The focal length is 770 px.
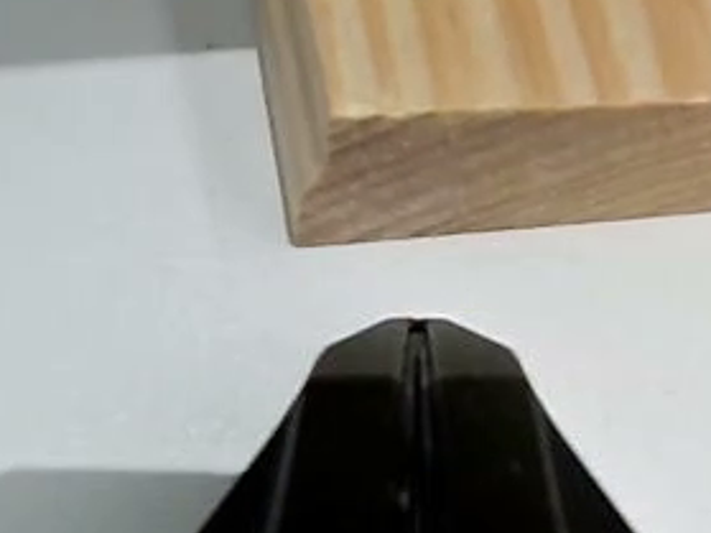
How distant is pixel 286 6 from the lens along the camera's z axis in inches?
4.40

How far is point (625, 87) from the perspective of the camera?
0.103 meters

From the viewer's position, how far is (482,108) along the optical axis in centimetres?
9.8

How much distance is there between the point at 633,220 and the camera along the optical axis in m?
0.126

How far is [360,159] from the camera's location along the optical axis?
0.102 meters

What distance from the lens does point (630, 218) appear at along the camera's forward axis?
12.6cm

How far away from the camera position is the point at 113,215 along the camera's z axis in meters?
0.116

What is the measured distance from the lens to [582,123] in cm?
10.3

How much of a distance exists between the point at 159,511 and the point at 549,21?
0.083 m

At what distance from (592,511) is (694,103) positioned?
0.064m

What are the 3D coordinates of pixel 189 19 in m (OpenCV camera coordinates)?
(-0.027, -0.041, 0.131)

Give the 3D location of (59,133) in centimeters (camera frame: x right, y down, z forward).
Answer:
(-4.4, -2.0, 12.0)

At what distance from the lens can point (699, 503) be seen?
0.345ft

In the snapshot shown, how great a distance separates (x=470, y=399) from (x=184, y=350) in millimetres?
49

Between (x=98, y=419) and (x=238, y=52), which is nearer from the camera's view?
(x=98, y=419)

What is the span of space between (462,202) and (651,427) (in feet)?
0.142

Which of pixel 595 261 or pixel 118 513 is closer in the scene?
pixel 118 513

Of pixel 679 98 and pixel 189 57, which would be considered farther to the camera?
pixel 189 57

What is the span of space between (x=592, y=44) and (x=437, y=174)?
28 millimetres

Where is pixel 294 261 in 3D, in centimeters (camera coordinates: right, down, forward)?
(-0.9, -0.1, 11.6)
